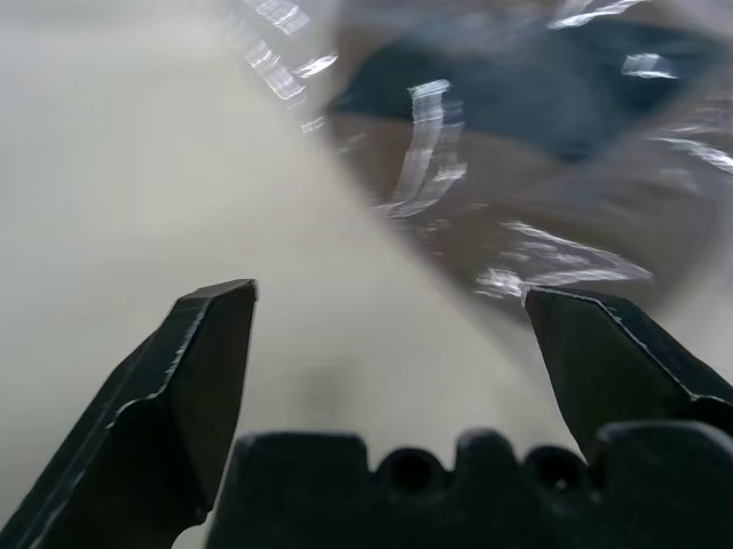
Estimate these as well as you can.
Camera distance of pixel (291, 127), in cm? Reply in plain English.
The range from the camera to pixel (291, 127) is 19 centimetres.
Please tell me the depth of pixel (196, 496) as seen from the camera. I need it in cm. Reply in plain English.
Pixel (196, 496) lies at roughly 7 centimetres from the camera.
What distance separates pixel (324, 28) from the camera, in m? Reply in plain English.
In camera coordinates, pixel (324, 28) has a depth of 0.22 metres.
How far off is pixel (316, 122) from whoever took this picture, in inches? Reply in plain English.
Seen from the camera, pixel (316, 122) lies at a depth of 8 inches.
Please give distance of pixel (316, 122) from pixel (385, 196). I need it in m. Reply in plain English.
The straight-line distance between pixel (316, 122) and pixel (385, 196) is 0.05 metres.
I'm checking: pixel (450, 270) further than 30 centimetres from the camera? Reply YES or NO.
NO
